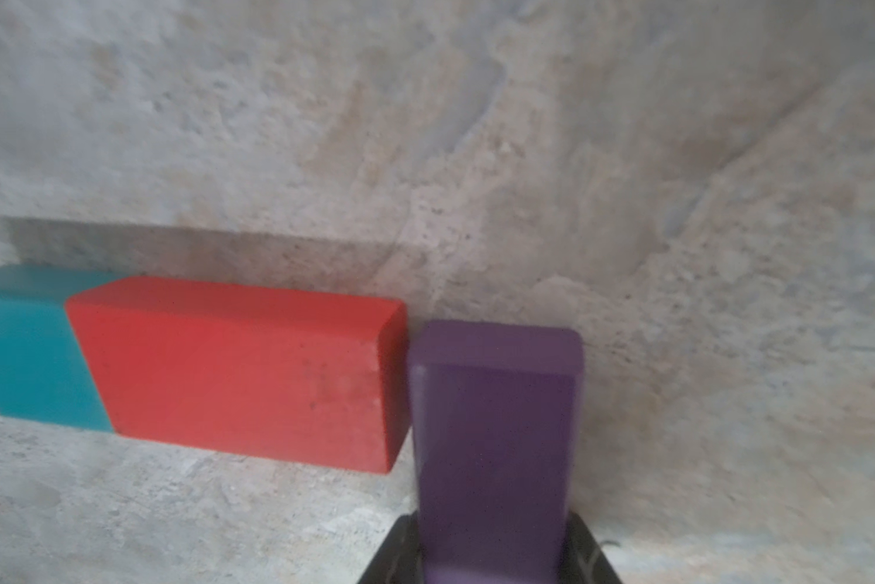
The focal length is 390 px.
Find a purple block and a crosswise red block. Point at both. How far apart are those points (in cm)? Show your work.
Purple block: at (505, 457), depth ≈ 7.3 cm
Crosswise red block: at (240, 369), depth ≈ 7.2 cm
Offset across the image ≈ 5.1 cm
Depth offset = 7.3 − 7.2 = 0.1 cm
Straight-line distance = √(offset across the image² + depth offset²) = √(5.1² + 0.1²) = 5.1 cm
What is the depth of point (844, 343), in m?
0.07
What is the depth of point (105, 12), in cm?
6.9
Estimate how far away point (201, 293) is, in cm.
7.7
